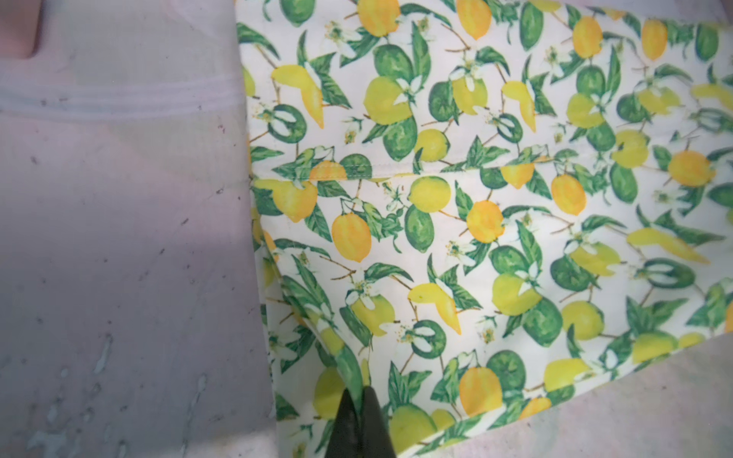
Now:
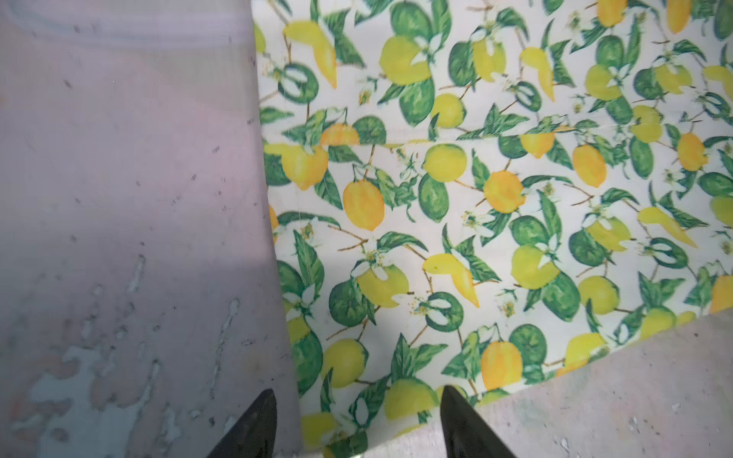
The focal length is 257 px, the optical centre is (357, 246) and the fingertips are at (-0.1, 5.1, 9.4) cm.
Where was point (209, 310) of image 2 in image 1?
[176, 387]
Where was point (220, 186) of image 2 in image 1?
[188, 259]
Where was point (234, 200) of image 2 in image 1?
[202, 273]
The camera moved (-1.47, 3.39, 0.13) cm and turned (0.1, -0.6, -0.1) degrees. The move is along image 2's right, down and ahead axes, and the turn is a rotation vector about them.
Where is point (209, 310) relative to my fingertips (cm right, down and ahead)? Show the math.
Same point in image 1: (176, 387)
Lens distortion: small
With the camera's turn undone = (176, 387) rotated by (-0.1, 0.6, 0.1) degrees = (180, 386)
Disparity in y = 386 − 310 = 76 px
Pixels from centre = 386 − 246 = 140 px
Depth = (focal length × move down − pixels from centre × move ahead) / disparity = (257 × 3.39 − 140 × 0.13) / 76 = (871.23 − 18.2) / 76 = 853.03 / 76 = 11.2 cm
Right of the camera ≈ -6.4 cm
Down from the camera ≈ 2.6 cm
Offset = (right, down, depth) − fingertips = (-6.4, 2.6, 11.2) − (-0.1, 5.1, 9.4) = (-6.3, -2.5, 1.8) cm
Would closing now pinch that exact spot? no
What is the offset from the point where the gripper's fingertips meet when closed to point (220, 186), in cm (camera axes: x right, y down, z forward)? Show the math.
Same point in image 1: (188, 259)
Lens distortion: small
With the camera's turn undone = (188, 259) rotated by (-0.1, 0.6, 0.1) degrees = (192, 259)
Disparity in y = 259 − 186 = 73 px
Pixels from centre = 259 − 246 = 13 px
Depth = (focal length × move down − pixels from centre × move ahead) / disparity = (257 × 3.39 − 13 × 0.13) / 73 = (871.23 − 1.69) / 73 = 869.54 / 73 = 11.9 cm
Right of the camera ≈ -6.4 cm
Down from the camera ≈ -2.6 cm
Offset = (right, down, depth) − fingertips = (-6.4, -2.6, 11.9) − (-0.1, 5.1, 9.4) = (-6.3, -7.7, 2.5) cm
Would closing now pinch that exact spot? no
